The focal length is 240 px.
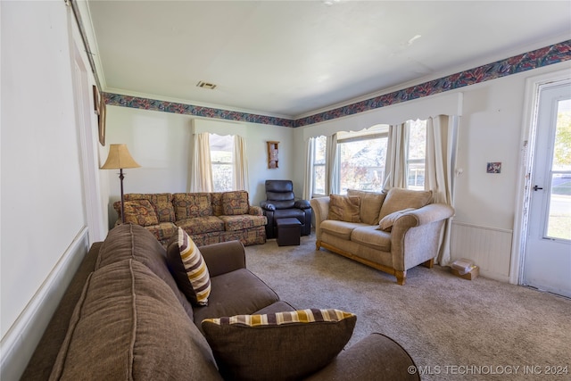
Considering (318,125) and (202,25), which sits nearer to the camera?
(202,25)

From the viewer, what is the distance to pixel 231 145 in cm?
465

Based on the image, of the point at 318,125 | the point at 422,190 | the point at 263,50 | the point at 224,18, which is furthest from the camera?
the point at 318,125

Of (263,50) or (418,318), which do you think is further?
(263,50)

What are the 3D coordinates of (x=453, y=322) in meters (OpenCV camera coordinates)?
(1.33, 1.05, 1.89)

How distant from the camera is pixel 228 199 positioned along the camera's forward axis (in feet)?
13.6

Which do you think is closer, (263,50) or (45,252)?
(45,252)

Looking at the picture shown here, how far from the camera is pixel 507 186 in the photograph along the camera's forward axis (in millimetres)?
2551

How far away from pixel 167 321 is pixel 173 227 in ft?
9.66

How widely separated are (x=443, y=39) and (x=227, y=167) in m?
3.68

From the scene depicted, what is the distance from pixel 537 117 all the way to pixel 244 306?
326 centimetres

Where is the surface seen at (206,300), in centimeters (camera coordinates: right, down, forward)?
(-46, 63, 138)

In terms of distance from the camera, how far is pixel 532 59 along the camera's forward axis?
234cm

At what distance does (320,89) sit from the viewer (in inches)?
141

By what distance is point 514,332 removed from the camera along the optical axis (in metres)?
1.76

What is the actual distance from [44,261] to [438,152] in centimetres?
356

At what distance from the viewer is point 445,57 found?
8.41 ft

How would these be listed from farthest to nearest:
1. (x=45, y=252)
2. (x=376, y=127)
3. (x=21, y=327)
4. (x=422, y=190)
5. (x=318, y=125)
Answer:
(x=318, y=125) > (x=376, y=127) > (x=422, y=190) > (x=45, y=252) > (x=21, y=327)

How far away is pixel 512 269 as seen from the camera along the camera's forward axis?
2504 mm

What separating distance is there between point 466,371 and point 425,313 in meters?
0.57

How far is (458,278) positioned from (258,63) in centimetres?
329

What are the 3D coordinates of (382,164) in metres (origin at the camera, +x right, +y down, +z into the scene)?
(1.58, -0.42, 3.88)

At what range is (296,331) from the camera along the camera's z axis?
2.15 feet
